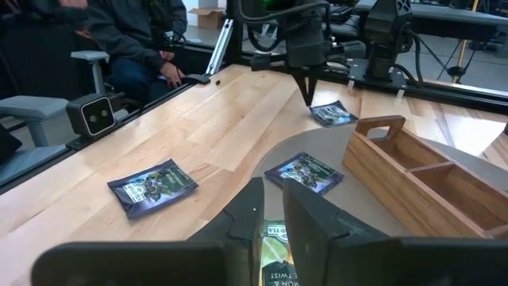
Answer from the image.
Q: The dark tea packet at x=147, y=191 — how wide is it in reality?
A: That'd be about 72 mm.
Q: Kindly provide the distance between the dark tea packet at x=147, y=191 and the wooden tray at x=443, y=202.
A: Roughly 278 mm in a straight line.
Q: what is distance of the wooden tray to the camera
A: Around 219 mm.
